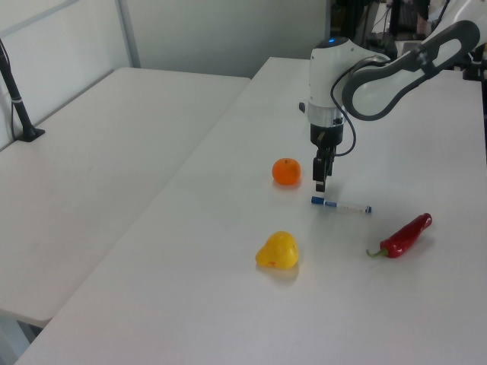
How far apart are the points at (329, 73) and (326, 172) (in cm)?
23.9
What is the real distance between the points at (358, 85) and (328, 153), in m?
0.232
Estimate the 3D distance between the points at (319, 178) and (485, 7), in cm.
46.4
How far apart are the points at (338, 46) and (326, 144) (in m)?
0.219
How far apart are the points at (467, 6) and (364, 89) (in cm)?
21.8
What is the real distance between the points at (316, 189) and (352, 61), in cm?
31.6
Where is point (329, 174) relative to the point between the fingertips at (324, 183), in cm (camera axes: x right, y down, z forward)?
1.7, -2.3, 2.0
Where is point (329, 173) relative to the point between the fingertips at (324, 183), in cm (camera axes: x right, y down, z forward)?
1.5, -2.5, 2.0
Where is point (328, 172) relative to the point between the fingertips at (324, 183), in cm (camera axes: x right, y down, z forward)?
1.3, -2.9, 1.8
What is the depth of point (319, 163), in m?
1.039
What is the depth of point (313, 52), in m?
0.953
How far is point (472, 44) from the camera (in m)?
0.809
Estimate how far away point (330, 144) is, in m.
1.043
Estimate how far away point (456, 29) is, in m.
0.800
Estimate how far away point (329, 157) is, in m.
1.074
